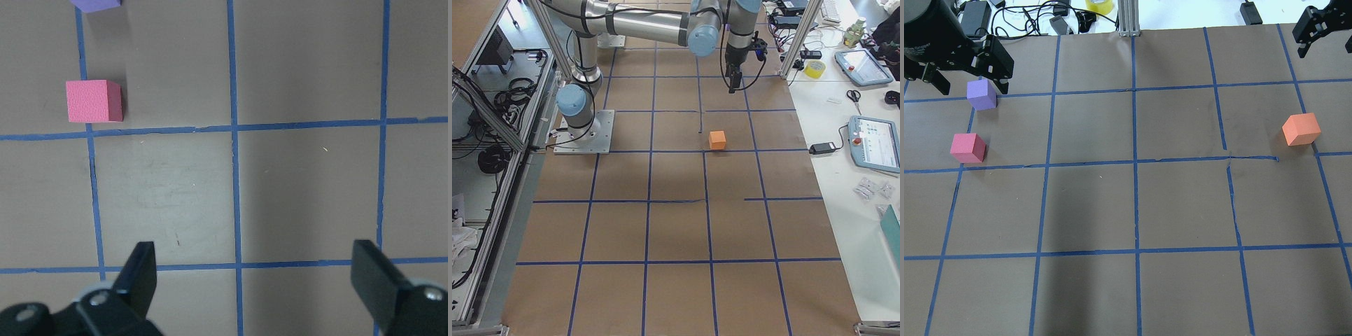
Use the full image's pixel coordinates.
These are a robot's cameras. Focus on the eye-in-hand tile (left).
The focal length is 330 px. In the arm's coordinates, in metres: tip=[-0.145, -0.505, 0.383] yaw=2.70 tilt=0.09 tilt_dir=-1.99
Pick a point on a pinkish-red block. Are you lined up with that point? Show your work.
Pinkish-red block: at (93, 101)
Spot straight below the gripper: (243, 162)
Offset right in the picture ≈ -0.215 m
Offset up in the picture ≈ 0.097 m
Picture right, in the arm's axes = (cos(yaw), sin(yaw)) = (cos(2.70), sin(2.70)) = (-0.904, 0.427)
Picture up, in the arm's axes = (-sin(yaw), cos(yaw)) = (-0.427, -0.904)
Move = offset right × picture right + offset up × picture up = -0.215 × (-0.904, 0.427) + 0.097 × (-0.427, -0.904) = (0.153, -0.179) m
New position = tip + move = (-0.145, -0.505) + (0.153, -0.179) = (0.008, -0.684) m
Length of the move = √(0.153² + (-0.179)²) = 0.235 m
Lined up (within 0.02 m)? 0.235 ≥ 0.02, so no
